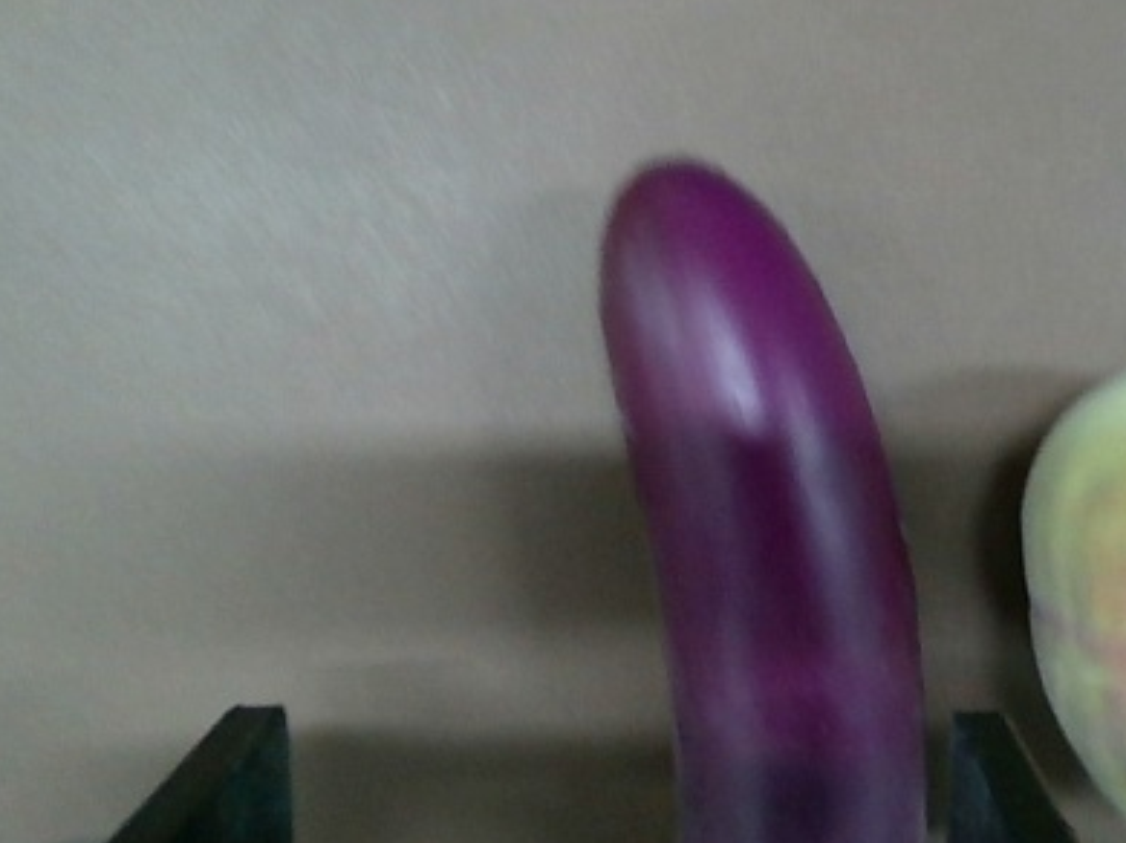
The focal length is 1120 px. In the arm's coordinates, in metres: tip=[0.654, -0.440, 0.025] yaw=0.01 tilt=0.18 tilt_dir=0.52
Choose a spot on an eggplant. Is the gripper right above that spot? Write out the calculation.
Eggplant: at (757, 457)
Going straight down, the gripper lands at: (605, 664)
Gap right in the image ~ 0.019 m
Gap up in the image ~ 0.041 m
Image right, in the arm's axes = (cos(yaw), sin(yaw)) = (cos(0.01), sin(0.01)) = (1.000, 0.010)
Image up, in the arm's axes = (-sin(yaw), cos(yaw)) = (-0.010, 1.000)
Move = gap right * image right + gap up * image up = 0.019 * (1.000, 0.010) + 0.041 * (-0.010, 1.000) = (0.019, 0.041) m
Target = tip + move = (0.654, -0.440) + (0.019, 0.041) = (0.673, -0.399) m
Distance to move = sqrt(0.019**2 + 0.041**2) = 0.045 m
Lined up (within 0.02 m)? 0.045 >= 0.02, so no
